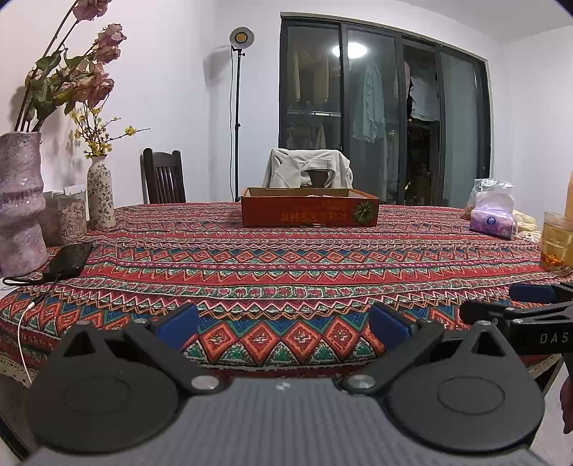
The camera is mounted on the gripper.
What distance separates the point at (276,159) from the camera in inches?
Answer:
Approximately 60.1 in
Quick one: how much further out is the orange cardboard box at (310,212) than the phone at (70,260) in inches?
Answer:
Approximately 10.3 in
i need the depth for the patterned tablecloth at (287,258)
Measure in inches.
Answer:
Approximately 16.2 in
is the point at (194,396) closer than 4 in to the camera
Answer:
Yes
